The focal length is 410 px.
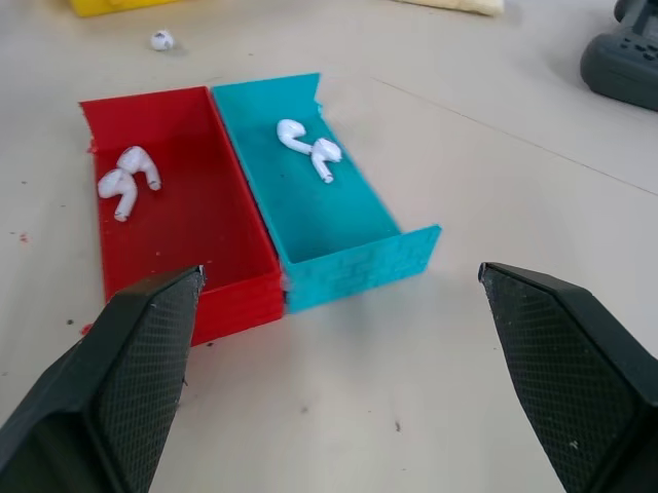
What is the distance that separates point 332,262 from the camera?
17.3cm

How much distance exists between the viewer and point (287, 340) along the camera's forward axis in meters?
0.191

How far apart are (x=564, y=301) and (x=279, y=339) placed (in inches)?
5.47

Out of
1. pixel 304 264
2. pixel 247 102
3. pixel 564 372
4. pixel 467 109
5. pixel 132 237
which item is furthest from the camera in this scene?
pixel 467 109

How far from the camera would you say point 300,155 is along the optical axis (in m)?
0.268

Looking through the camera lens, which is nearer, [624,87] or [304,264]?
[304,264]

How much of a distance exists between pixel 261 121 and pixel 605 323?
255mm

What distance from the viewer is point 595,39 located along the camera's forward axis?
375mm

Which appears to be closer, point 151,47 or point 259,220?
point 259,220

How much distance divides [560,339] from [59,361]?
0.274 feet

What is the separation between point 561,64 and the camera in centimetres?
41.7

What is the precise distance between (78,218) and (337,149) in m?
0.161

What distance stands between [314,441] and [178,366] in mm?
97

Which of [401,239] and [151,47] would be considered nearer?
[401,239]

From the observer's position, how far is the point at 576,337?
0.221ft

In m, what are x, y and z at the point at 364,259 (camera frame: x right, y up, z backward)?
(0.019, -0.006, -0.182)

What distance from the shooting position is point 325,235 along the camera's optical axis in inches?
8.87

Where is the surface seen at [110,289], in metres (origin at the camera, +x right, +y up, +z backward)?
(-0.102, -0.021, -0.195)

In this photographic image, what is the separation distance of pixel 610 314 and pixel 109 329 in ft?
0.278

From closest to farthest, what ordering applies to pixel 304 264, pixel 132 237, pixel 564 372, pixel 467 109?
pixel 564 372
pixel 304 264
pixel 132 237
pixel 467 109

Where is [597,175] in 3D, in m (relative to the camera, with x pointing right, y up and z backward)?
(0.206, 0.053, -0.300)

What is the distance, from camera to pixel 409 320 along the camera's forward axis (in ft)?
0.659

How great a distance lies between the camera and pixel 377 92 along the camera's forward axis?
1.138ft
